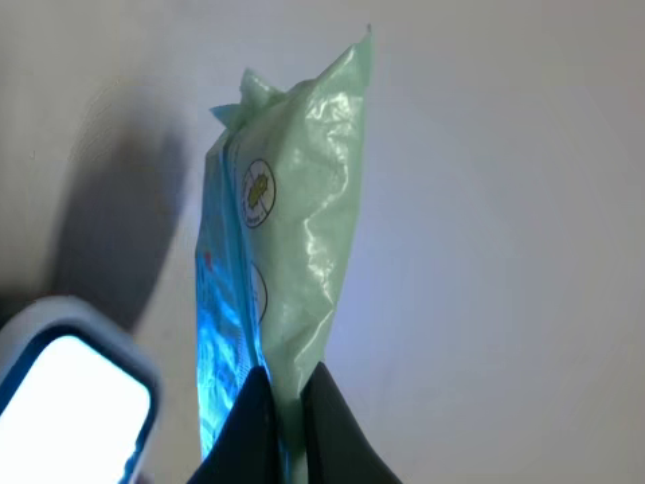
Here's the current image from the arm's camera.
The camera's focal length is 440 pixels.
Would you say the spot at pixel [249, 452] is behind the spot at pixel [153, 281], depth-wise, from the camera's view?
no
At what distance from the camera does the spot at pixel [187, 273] appear, in cm? Digits only.
20.2
Tell me how far into the scene the spot at pixel [61, 162] sits, measured from the camera. In cm, please. Digits only.
17.8
Of the spot at pixel [380, 391] and the spot at pixel [329, 413], which lies nearer to the camera?
spot at pixel [329, 413]
